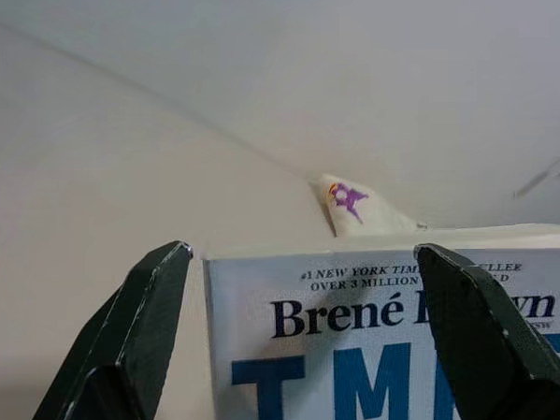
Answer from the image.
Along the viewing direction, how far away is pixel (143, 275)? A rough figure will do.
Answer: 8 cm
From where this photo was taken, how far away is pixel (530, 266)? A rough figure will do.
Answer: 12 cm
Please report the distance between the lens and pixel (514, 261). A rough figure will do.
Answer: 12 cm
nearer the camera? pixel (401, 311) or pixel (341, 101)
Answer: Pixel (401, 311)
